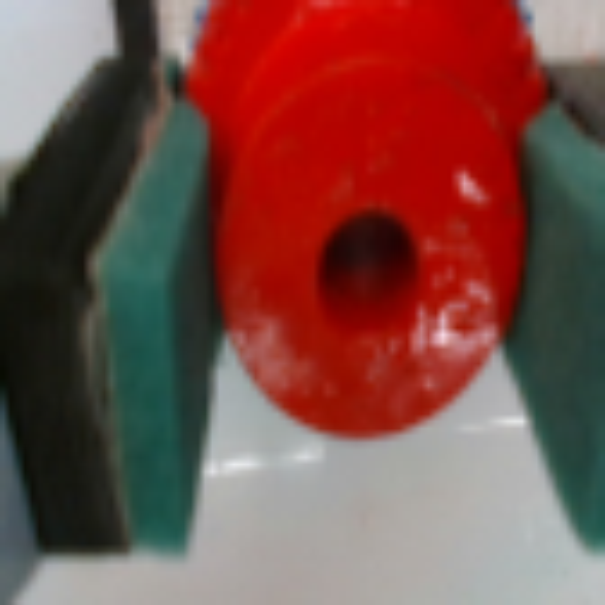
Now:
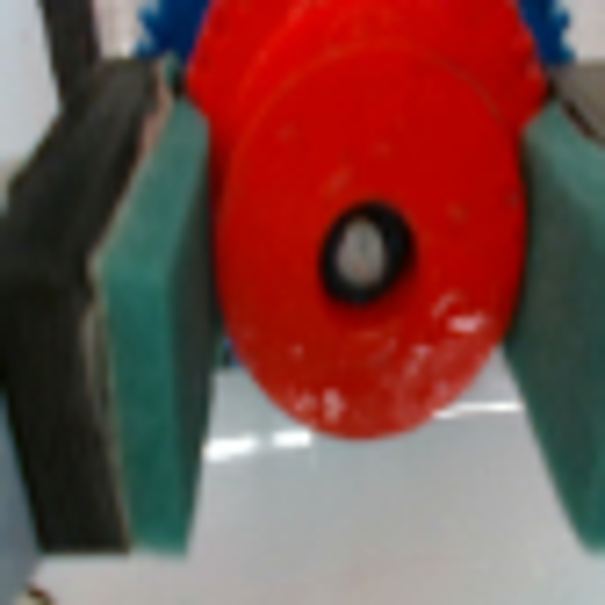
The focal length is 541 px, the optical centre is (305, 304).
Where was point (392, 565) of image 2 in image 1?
[415, 569]
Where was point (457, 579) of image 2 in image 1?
[478, 581]
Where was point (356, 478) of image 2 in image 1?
[381, 486]
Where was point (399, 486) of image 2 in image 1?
[423, 491]
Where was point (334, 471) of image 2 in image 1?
[360, 479]
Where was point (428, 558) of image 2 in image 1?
[450, 561]
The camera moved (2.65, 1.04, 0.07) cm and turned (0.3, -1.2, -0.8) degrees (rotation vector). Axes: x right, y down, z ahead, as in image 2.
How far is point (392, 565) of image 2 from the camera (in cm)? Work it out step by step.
Match in image 1: (415, 569)
Lens distortion: too large to triangulate
Depth: about 42.5 cm
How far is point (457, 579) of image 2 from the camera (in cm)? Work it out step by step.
Match in image 1: (478, 581)
Lens distortion: too large to triangulate
Depth: about 42.8 cm
